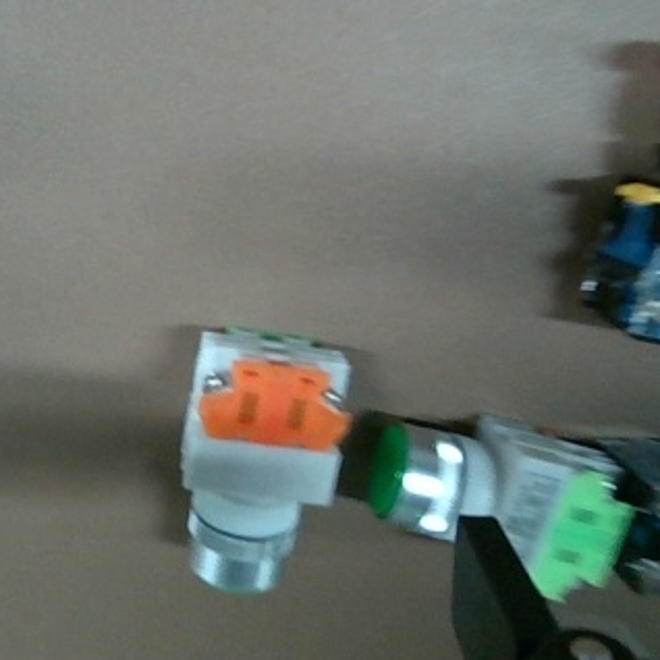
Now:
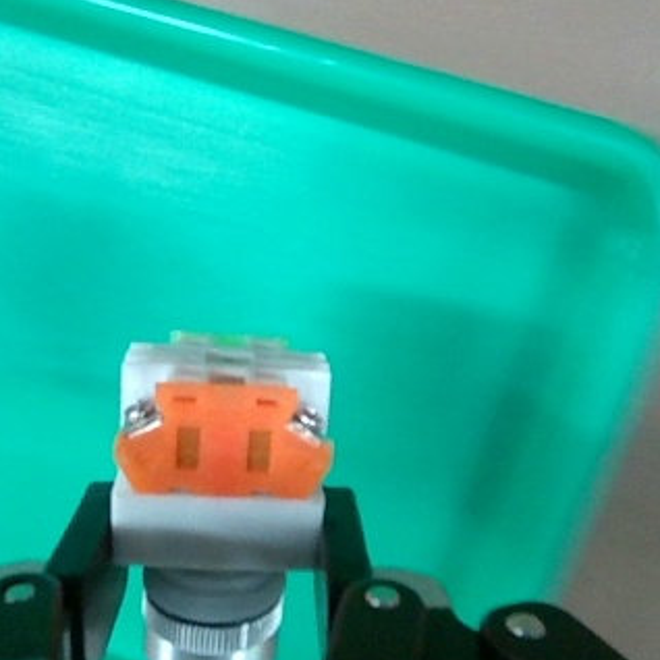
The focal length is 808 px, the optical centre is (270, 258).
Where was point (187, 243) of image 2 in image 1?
out of view
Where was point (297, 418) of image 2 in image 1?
moved
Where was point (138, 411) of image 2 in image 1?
moved
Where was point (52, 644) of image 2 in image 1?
on the gripper
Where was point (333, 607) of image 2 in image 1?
on the gripper
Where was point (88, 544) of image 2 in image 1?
on the gripper
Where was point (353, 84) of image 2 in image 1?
out of view
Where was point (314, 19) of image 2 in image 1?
out of view
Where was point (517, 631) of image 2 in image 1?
on the gripper
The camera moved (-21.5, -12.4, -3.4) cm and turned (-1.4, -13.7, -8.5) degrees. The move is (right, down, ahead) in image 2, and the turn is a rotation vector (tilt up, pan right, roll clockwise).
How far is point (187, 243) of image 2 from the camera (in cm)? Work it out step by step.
Same point in image 1: out of view, so can't triangulate
Depth by eye ~ 26.2 cm
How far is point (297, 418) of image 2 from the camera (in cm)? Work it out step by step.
Same point in image 1: it moved, so can't triangulate
Depth by eye ~ 13.4 cm
